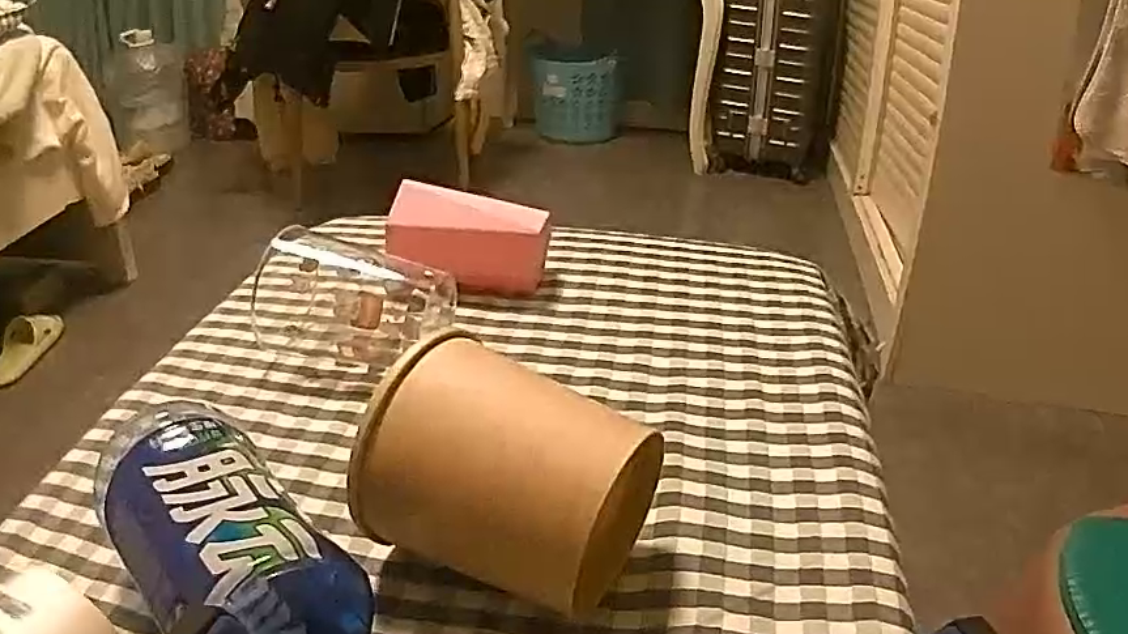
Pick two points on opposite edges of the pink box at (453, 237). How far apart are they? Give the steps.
Physical size ≈ 9.9 cm
Edge pixels: (388, 222), (545, 259)
Size in pixels = √((545 − 388)² + (259 − 222)²) = 161 px
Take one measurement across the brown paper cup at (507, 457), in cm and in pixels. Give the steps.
Physical size ≈ 7.2 cm
Edge pixels: (460, 571), (542, 376)
Size in pixels = √((542 − 460)² + (571 − 376)²) = 212 px
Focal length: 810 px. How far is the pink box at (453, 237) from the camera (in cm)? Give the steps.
Distance = focal length × physical size ÷ size in pixels = 810 × 9.9 ÷ 161 = 49.8 cm
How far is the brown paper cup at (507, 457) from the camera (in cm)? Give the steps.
Distance = focal length × physical size ÷ size in pixels = 810 × 7.2 ÷ 212 = 27.5 cm
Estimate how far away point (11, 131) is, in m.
1.148
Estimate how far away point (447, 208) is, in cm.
48.3
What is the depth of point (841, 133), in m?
2.264
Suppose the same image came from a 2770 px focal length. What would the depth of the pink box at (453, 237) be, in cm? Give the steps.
Distance = focal length × physical size ÷ size in pixels = 2770 × 9.9 ÷ 161 = 170.3 cm
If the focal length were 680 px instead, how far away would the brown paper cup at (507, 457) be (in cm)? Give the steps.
Distance = focal length × physical size ÷ size in pixels = 680 × 7.2 ÷ 212 = 23.1 cm
